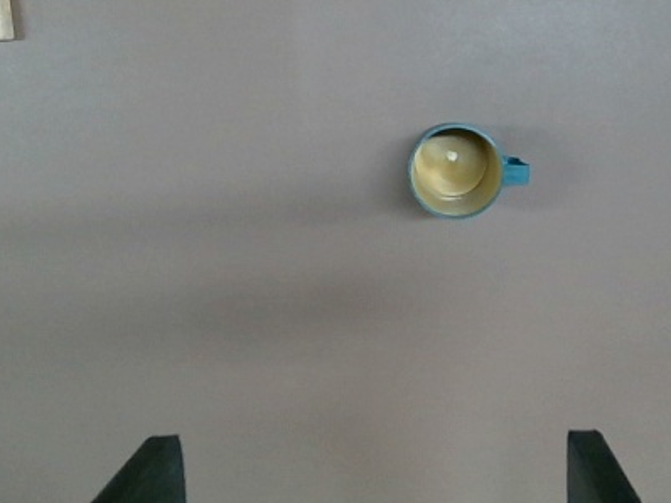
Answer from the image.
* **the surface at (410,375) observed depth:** 27.5 in
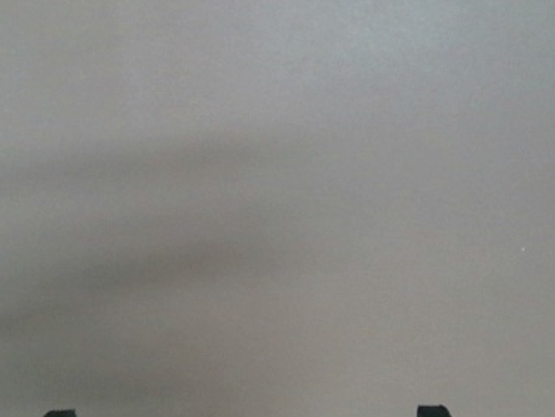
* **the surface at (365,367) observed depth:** 23.3 in
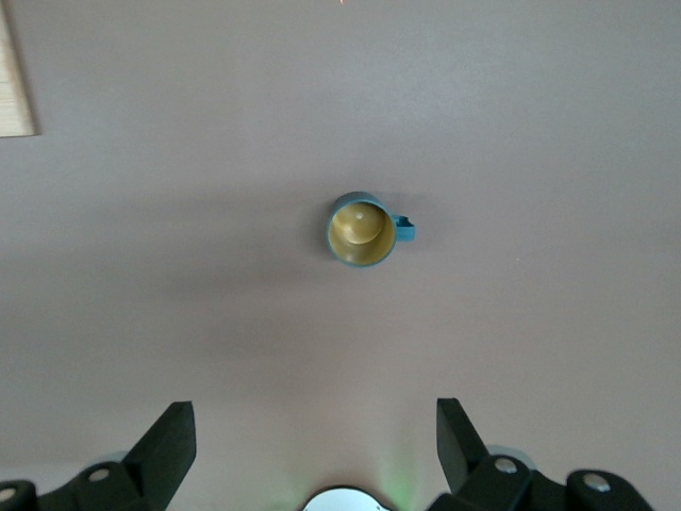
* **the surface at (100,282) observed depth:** 23.7 in
